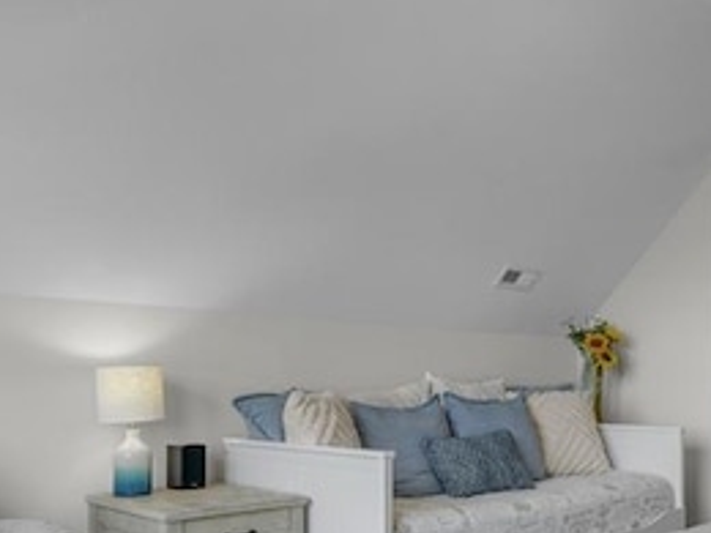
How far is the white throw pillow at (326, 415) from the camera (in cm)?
299.8
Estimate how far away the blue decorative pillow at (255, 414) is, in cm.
310.9
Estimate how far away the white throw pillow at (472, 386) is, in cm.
382.4
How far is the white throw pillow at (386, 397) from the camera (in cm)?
361.8
